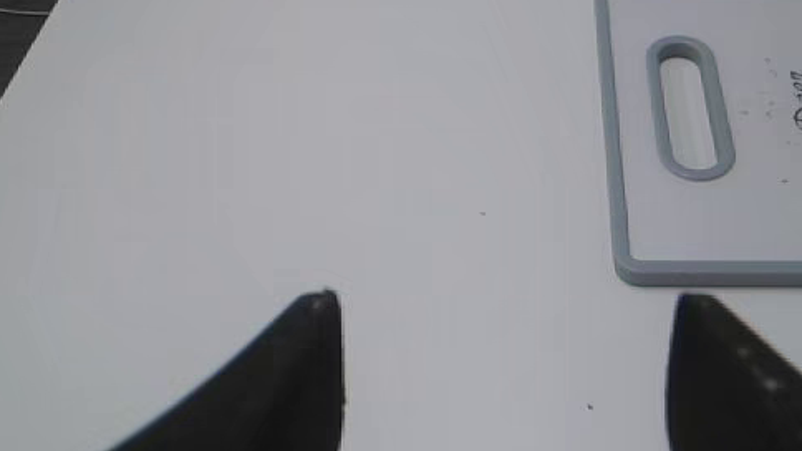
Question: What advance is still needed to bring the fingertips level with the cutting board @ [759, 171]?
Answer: 11.6 inches

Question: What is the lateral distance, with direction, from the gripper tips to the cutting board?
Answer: 5.4 inches to the right

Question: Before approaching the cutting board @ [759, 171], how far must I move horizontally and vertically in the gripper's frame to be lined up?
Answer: 5.4 inches to the right, 3.7 inches down

